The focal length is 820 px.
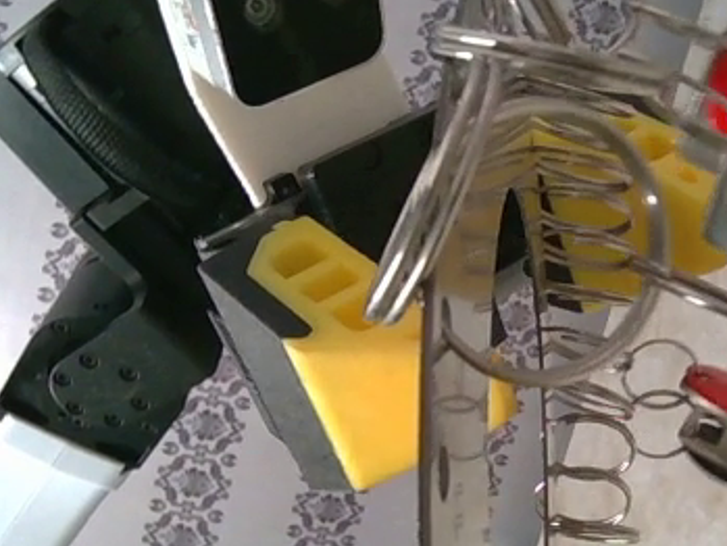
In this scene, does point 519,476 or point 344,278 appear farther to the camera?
point 519,476

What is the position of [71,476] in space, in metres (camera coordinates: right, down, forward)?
(-0.112, 0.079, 0.327)

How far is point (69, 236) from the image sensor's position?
0.772 m

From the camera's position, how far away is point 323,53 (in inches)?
7.78

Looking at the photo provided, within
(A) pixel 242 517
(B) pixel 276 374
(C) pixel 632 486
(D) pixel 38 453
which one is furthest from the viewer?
(A) pixel 242 517

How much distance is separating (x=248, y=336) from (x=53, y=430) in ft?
0.595

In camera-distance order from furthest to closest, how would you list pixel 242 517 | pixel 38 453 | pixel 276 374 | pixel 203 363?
pixel 242 517 → pixel 38 453 → pixel 203 363 → pixel 276 374

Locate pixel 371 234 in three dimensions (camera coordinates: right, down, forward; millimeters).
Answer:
(3, -9, 208)

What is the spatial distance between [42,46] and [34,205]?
561mm

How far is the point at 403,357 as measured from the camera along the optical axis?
14.2cm

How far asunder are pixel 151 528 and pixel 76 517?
47.3 centimetres

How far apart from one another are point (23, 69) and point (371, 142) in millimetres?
113

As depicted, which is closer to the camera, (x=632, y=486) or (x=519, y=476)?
(x=632, y=486)

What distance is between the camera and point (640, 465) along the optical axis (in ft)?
1.987

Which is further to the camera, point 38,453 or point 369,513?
point 369,513

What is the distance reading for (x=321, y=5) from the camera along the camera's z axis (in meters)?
0.192

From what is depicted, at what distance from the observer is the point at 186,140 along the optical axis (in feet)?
0.845

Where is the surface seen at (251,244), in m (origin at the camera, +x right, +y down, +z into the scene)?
(-0.023, -0.005, 0.178)

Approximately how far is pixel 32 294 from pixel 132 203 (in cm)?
55.1

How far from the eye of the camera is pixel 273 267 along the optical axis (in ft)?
0.556

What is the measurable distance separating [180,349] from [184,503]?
1.796 feet

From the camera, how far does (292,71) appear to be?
19.7 cm

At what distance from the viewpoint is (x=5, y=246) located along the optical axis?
2.529 feet
